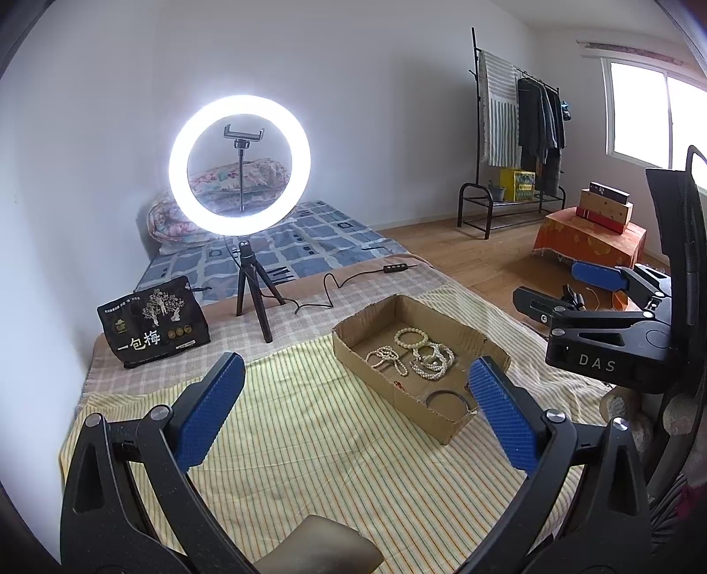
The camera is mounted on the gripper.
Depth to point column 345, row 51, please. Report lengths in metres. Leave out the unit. 1.297
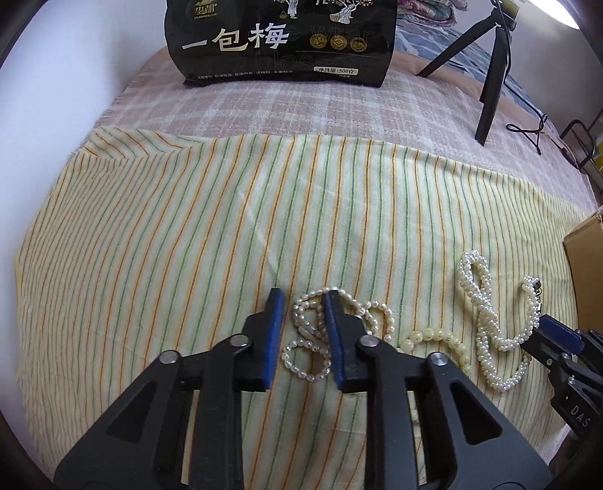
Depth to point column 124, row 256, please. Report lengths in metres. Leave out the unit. 0.117
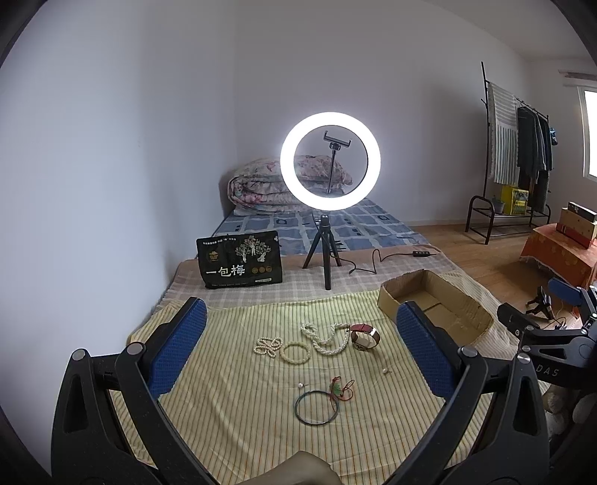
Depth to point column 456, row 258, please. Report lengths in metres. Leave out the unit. 1.358
